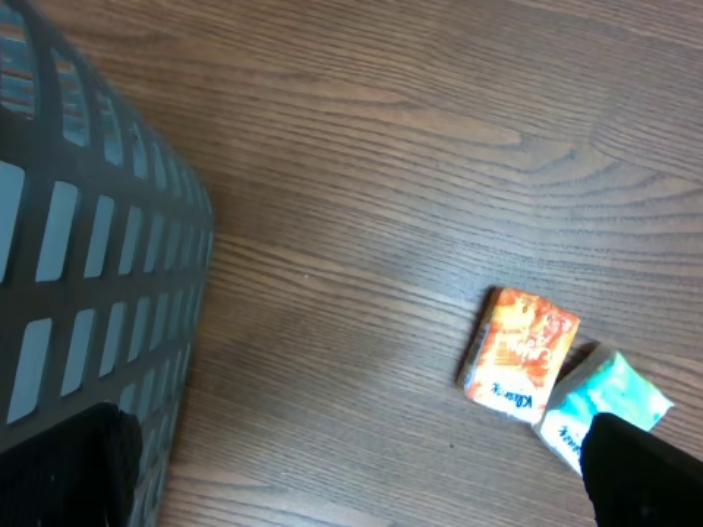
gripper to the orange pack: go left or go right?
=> Right.
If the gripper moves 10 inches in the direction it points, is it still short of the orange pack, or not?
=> No.
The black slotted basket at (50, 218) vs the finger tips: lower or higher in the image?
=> Higher.
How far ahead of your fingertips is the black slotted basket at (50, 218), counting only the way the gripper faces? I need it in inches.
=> 1.6 inches.
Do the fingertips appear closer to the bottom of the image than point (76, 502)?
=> No.
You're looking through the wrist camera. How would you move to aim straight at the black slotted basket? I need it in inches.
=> 3.0 inches left; 1.2 inches up.
